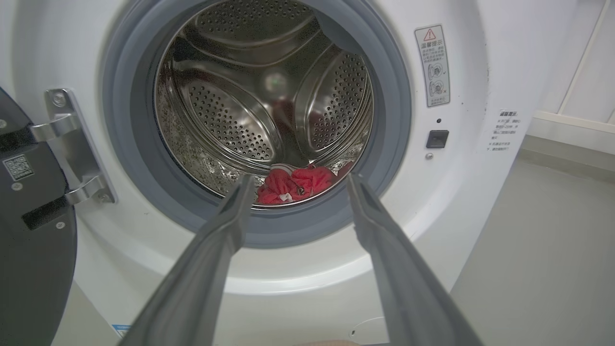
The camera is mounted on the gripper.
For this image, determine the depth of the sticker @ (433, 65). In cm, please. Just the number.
24.0
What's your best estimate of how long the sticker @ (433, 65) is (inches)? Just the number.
3.2
